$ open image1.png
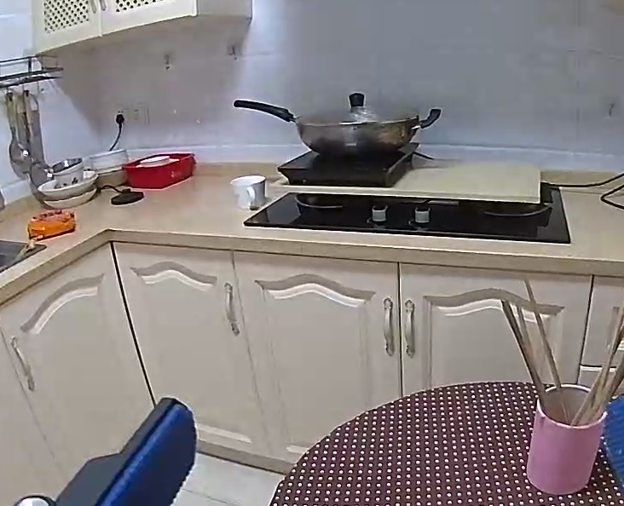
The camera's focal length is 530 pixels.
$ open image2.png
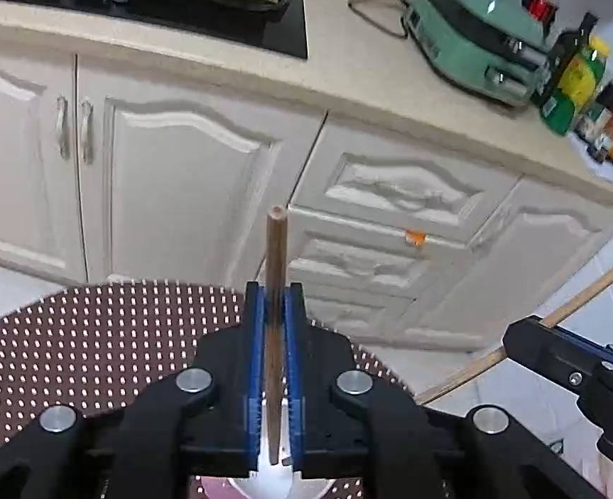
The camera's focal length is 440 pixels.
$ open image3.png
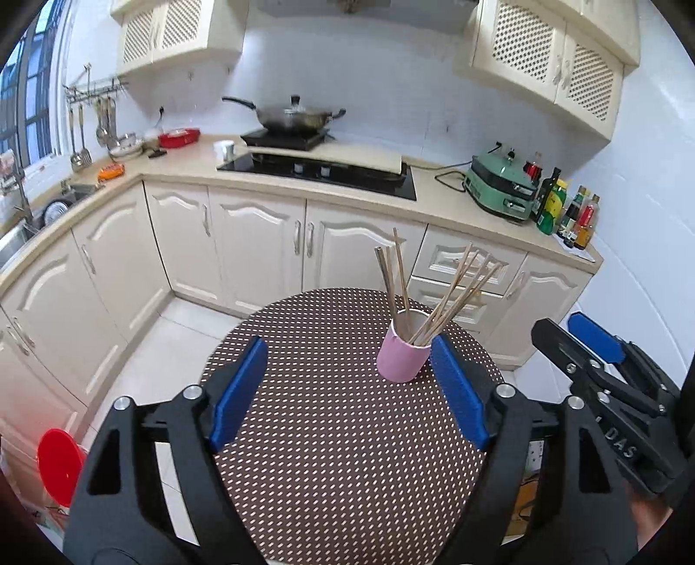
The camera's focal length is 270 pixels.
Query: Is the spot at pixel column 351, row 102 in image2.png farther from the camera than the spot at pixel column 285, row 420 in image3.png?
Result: yes
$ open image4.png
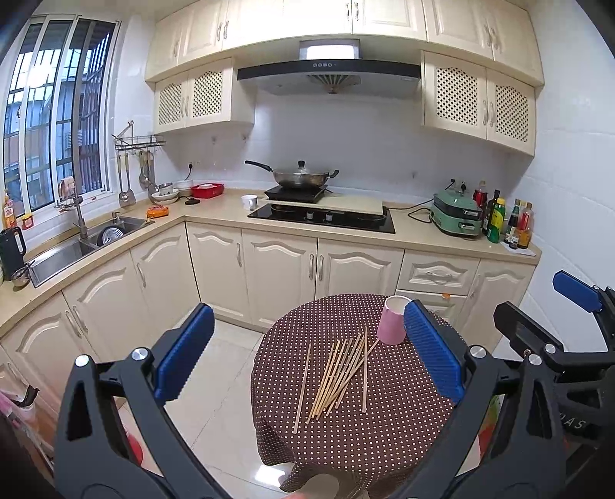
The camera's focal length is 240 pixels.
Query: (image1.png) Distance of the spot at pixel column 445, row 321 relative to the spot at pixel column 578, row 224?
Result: 38.8 centimeters
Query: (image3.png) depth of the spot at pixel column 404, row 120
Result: 113.4 centimeters
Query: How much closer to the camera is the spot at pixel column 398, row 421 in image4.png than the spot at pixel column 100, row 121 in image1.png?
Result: 164.7 centimeters
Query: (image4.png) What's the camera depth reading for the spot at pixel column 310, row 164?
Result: 154.6 centimeters
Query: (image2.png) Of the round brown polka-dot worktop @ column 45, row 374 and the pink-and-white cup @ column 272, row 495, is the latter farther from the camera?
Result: no
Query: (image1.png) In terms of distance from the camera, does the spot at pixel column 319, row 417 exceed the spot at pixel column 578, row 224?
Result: yes
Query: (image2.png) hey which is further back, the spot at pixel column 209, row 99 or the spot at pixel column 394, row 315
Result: the spot at pixel column 394, row 315
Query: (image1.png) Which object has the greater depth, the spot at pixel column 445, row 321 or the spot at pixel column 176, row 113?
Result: the spot at pixel column 176, row 113
